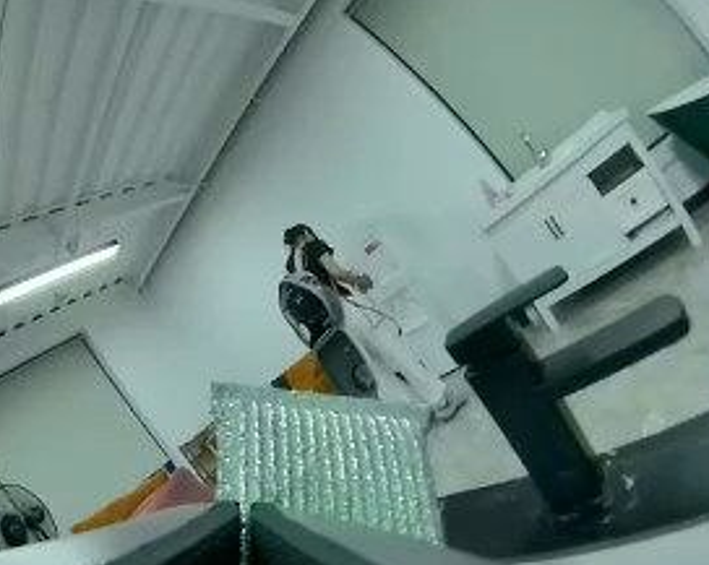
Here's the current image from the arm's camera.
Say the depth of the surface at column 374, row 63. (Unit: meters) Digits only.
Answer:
2.74
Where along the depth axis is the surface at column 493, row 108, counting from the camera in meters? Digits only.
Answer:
2.60
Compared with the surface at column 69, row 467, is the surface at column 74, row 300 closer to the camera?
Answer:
no
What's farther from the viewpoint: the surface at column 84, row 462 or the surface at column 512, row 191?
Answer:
surface at column 84, row 462
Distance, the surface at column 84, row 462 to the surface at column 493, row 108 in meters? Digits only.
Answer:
4.92
